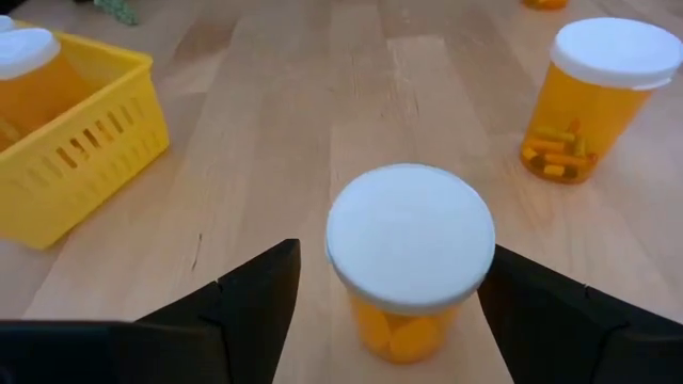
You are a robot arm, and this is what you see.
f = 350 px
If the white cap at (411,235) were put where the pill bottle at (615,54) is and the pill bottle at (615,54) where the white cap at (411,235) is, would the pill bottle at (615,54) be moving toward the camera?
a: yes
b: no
a
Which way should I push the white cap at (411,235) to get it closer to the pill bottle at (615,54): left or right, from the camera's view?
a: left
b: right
b
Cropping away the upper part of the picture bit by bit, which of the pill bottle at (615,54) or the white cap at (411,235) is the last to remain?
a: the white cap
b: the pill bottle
a
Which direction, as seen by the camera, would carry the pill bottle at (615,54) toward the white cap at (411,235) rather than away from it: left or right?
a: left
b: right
a
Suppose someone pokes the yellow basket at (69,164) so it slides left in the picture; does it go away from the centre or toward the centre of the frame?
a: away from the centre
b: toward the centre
a
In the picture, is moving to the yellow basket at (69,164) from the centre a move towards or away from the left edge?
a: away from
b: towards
b
